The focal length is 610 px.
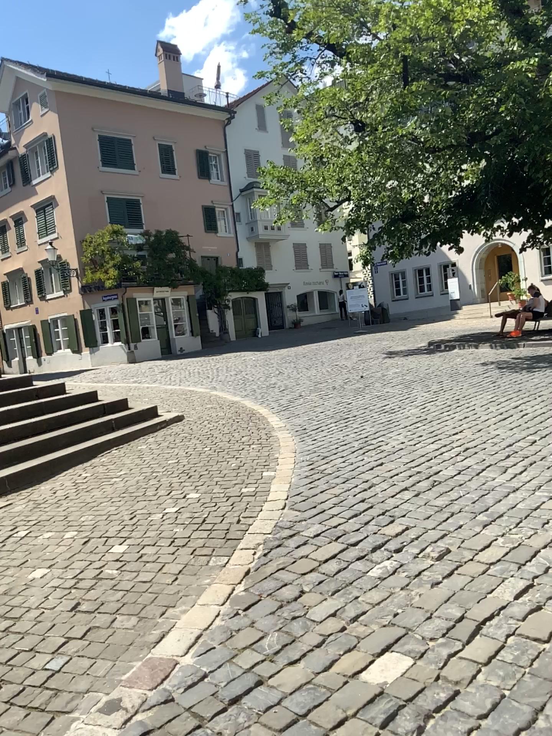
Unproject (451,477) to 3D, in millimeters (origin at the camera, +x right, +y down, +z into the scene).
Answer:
(1189, 760, 4184)

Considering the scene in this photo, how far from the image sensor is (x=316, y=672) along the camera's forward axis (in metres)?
2.28

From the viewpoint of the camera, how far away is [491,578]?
281 cm

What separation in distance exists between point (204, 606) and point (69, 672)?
0.66m

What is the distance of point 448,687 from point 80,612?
5.77ft

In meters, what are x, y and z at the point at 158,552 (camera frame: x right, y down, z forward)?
(-0.71, 1.11, 3.65)

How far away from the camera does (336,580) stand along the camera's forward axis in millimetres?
3020

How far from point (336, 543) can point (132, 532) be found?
1.43 metres

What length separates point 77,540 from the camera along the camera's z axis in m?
3.96

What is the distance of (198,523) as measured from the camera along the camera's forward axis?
4031 mm

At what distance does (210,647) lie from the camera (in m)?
2.55

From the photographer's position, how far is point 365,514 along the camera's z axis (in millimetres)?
3811

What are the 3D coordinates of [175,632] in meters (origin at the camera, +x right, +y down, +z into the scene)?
(-0.45, 1.17, 2.68)

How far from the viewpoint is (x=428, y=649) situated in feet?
7.62

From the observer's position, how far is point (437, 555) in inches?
124
